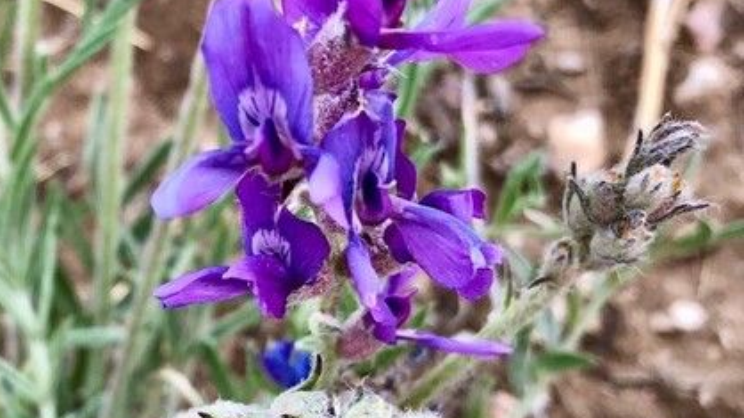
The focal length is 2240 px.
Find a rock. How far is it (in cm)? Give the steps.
Location: (577, 141)
Opposite edges: (579, 169), (582, 109)
Apparent span = √((582 - 579)² + (169 - 109)²) = 60 px
True span ≈ 1.1 cm
Distance from the camera = focal length · true span / apparent span = 2240 · 1.1 / 60 = 41.1 cm
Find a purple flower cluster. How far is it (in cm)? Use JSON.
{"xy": [344, 123], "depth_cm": 22.6}
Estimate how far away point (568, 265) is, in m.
0.240
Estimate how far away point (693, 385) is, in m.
0.371
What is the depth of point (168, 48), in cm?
41.0
